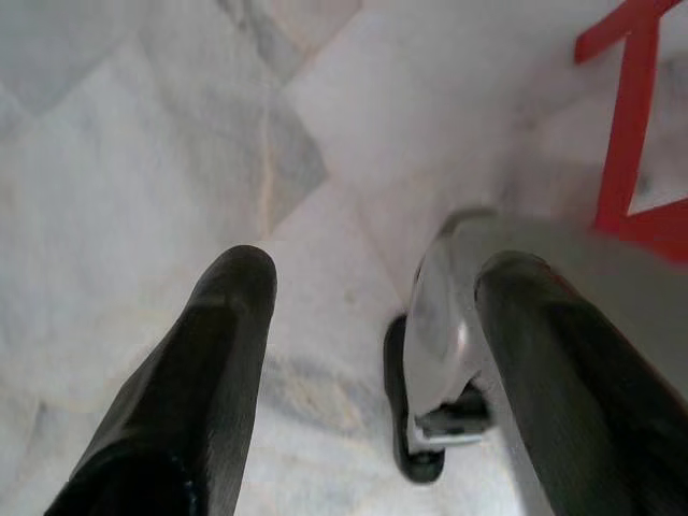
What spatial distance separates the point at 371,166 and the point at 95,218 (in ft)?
1.235

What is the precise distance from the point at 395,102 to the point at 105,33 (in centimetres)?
40.5

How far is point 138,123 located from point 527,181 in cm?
52.0

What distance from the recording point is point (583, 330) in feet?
0.224

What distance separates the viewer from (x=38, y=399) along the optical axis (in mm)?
576

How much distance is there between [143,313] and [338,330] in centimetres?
25.9

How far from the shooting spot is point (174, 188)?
1.892 ft

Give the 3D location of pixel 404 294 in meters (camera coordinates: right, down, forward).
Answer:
(0.077, 0.049, 0.557)

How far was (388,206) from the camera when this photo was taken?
1.843ft

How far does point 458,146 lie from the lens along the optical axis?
559 mm

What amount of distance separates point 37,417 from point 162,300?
0.231 metres

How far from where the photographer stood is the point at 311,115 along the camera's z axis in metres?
0.570

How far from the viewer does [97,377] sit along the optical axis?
0.573 metres

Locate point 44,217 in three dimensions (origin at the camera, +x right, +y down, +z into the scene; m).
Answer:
(-0.407, -0.052, 0.586)

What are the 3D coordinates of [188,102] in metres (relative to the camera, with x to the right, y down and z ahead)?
(-0.209, -0.205, 0.579)

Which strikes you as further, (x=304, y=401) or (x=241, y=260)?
(x=304, y=401)

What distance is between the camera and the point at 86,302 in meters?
0.578

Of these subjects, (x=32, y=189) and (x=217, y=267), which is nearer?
(x=217, y=267)

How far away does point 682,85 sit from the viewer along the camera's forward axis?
54.4 cm

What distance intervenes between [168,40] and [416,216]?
41.0cm

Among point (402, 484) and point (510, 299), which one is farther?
point (402, 484)
